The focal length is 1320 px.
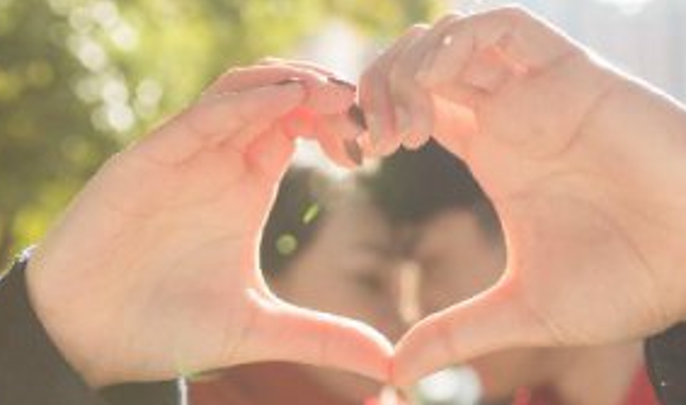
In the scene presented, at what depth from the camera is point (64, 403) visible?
1.24 m

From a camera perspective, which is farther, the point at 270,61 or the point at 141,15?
the point at 141,15

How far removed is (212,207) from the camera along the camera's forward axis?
1286 millimetres

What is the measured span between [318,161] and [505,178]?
1366 millimetres

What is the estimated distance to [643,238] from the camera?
1.15 m

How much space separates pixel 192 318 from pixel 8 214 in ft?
24.0

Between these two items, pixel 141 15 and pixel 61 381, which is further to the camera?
pixel 141 15

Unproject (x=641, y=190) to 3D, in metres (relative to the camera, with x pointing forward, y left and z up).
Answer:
(1.12, -0.25, 0.01)

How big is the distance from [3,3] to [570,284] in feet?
23.5

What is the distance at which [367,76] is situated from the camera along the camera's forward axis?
114 centimetres

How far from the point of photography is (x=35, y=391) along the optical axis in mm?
1242

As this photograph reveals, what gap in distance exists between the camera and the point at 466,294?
2581 mm

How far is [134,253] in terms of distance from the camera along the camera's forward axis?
129 cm

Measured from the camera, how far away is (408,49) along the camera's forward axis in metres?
1.13

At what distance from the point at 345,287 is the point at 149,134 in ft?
4.18

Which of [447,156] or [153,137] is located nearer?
[153,137]

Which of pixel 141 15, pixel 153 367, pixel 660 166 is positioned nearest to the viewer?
pixel 660 166

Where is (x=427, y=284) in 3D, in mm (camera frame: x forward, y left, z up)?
(2651, -170, -164)

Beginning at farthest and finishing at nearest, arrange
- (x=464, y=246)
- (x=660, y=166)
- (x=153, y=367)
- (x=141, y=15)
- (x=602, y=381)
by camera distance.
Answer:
(x=141, y=15) > (x=464, y=246) > (x=602, y=381) > (x=153, y=367) > (x=660, y=166)

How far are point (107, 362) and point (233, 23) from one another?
8.94m

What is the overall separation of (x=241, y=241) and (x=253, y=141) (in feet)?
0.36

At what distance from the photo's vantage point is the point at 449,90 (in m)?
1.14

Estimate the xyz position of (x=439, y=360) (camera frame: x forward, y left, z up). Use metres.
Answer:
(1.20, -0.09, -0.14)
